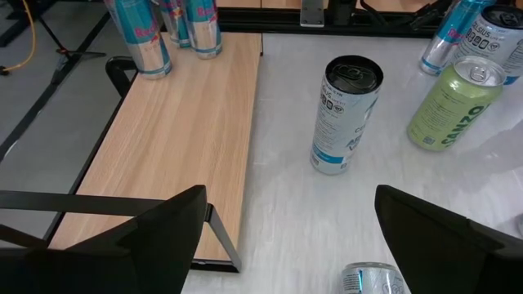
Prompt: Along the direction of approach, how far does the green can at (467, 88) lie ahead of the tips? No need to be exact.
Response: approx. 8 in

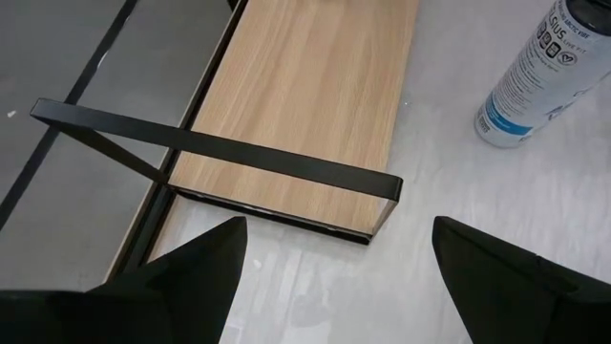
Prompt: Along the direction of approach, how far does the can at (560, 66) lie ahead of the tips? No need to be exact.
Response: approx. 5 in

